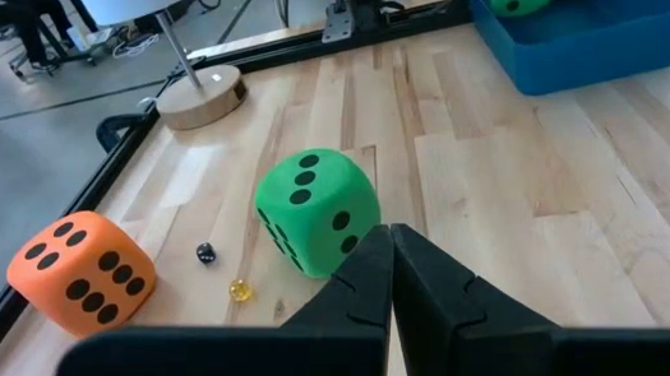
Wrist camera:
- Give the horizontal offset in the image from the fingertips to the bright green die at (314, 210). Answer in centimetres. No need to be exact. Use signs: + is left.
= 4
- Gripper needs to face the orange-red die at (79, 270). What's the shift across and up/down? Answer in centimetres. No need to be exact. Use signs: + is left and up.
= 23, -13
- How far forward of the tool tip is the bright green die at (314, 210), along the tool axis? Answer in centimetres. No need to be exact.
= 18
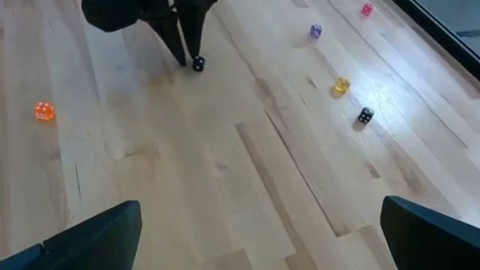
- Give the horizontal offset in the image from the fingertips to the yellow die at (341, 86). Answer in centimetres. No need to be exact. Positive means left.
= -12
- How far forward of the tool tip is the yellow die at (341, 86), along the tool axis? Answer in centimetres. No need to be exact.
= 35
